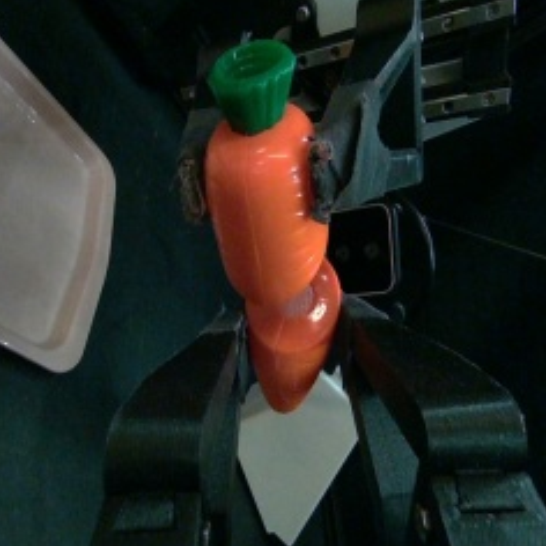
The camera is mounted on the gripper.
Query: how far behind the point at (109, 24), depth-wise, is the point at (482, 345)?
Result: 89 mm
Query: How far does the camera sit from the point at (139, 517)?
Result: 70 mm
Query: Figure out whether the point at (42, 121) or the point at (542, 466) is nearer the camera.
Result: the point at (42, 121)
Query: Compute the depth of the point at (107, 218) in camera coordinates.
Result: 282 mm
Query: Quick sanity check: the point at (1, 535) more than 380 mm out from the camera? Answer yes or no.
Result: no
